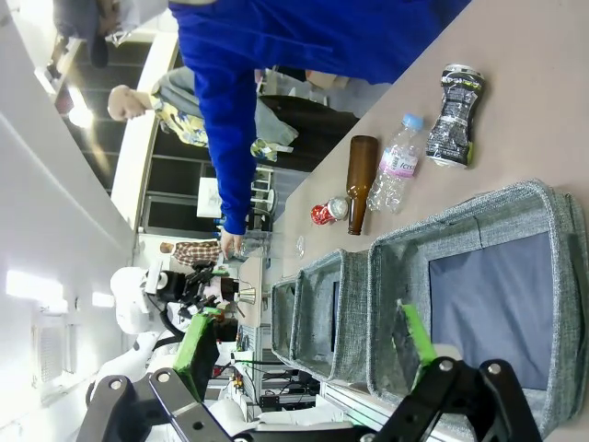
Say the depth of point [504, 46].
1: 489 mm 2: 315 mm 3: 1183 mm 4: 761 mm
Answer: 2
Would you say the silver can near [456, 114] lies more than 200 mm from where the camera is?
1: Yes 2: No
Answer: 1
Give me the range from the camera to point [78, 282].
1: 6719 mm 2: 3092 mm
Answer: 2
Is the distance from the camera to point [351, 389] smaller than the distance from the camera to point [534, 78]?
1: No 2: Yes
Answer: 1
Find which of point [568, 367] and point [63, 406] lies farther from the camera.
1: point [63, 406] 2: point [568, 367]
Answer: 1
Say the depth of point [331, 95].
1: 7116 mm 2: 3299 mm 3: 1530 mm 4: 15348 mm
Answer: 2
